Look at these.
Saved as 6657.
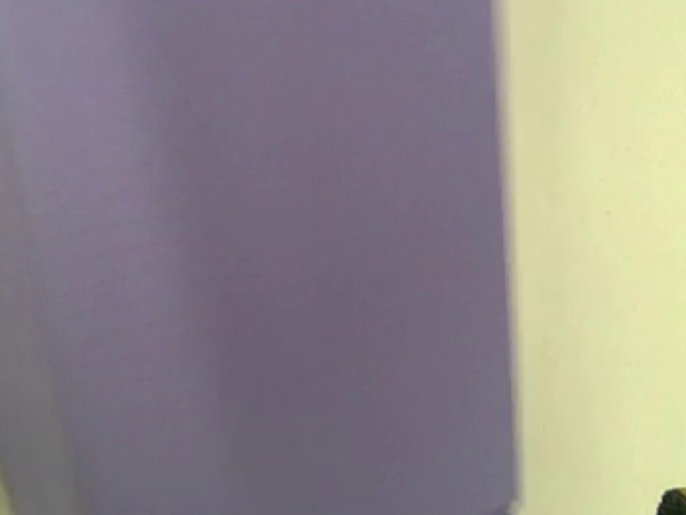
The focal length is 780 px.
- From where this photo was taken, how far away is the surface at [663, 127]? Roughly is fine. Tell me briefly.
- Roughly 283 millimeters.
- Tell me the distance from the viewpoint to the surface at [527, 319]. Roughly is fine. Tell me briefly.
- 256 millimeters, roughly.
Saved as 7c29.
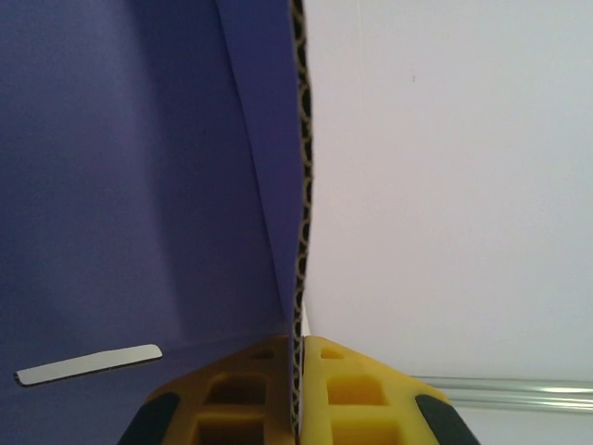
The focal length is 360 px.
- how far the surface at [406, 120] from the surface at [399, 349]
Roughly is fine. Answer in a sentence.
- The distance is about 393 millimeters.
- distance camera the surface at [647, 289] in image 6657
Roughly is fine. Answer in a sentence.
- The surface at [647, 289] in image 6657 sits about 290 millimeters away.
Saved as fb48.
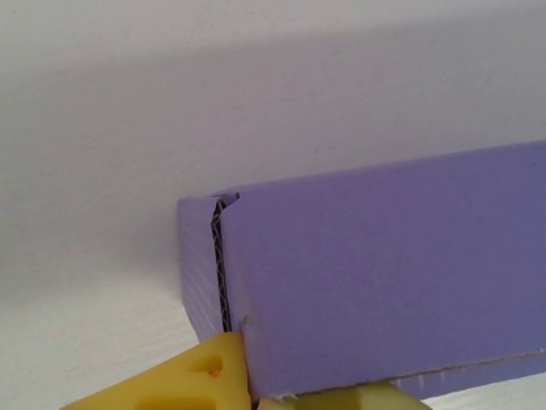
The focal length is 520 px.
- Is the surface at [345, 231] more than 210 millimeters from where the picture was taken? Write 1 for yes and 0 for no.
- 0
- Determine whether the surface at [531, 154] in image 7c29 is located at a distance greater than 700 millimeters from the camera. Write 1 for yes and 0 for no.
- 0
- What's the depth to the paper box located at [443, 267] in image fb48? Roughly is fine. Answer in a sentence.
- I'd say 86 millimeters.
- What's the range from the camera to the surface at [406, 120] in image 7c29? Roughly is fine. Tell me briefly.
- About 421 millimeters.
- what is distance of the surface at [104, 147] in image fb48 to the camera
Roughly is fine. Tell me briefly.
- 185 millimeters, roughly.
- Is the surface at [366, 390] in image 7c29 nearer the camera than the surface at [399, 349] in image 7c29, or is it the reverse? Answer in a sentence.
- The surface at [366, 390] in image 7c29 is the nearer one.
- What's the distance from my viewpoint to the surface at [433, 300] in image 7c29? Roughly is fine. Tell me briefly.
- Close to 551 millimeters.
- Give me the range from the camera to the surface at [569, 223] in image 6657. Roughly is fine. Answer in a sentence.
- The camera is 261 millimeters from the surface at [569, 223] in image 6657.
